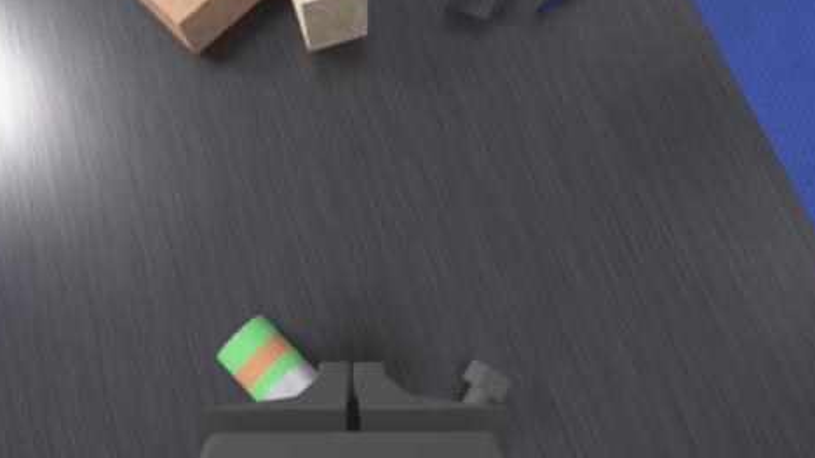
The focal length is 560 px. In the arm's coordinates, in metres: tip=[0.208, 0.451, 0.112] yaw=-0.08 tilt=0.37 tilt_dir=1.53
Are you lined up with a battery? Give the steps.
Battery: at (265, 363)
Spot straight below the gripper: (355, 362)
Error right in the picture ~ -0.037 m
Error up in the picture ~ 0.001 m
Picture right, in the arm's axes = (cos(yaw), sin(yaw)) = (cos(-0.08), sin(-0.08)) = (0.997, -0.080)
Picture up, in the arm's axes = (-sin(yaw), cos(yaw)) = (0.080, 0.997)
Move = error right * picture right + error up * picture up = -0.037 * (0.997, -0.080) + 0.001 * (0.080, 0.997) = (-0.037, 0.004) m
New position = tip + move = (0.208, 0.451) + (-0.037, 0.004) = (0.171, 0.455) m
Length of the move = sqrt((-0.037)**2 + 0.004**2) = 0.037 m
Lined up (within 0.02 m)? 0.037 >= 0.02, so no
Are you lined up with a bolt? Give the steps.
Bolt: at (486, 385)
Spot straight below the gripper: (355, 362)
Error right in the picture ~ 0.055 m
Error up in the picture ~ -0.009 m
Picture right, in the arm's axes = (cos(yaw), sin(yaw)) = (cos(-0.08), sin(-0.08)) = (0.997, -0.080)
Picture up, in the arm's axes = (-sin(yaw), cos(yaw)) = (0.080, 0.997)
Move = error right * picture right + error up * picture up = 0.055 * (0.997, -0.080) + (-0.009) * (0.080, 0.997) = (0.054, -0.013) m
New position = tip + move = (0.208, 0.451) + (0.054, -0.013) = (0.262, 0.438) m
Length of the move = sqrt(0.054**2 + (-0.013)**2) = 0.056 m
Lined up (within 0.02 m)? 0.056 >= 0.02, so no
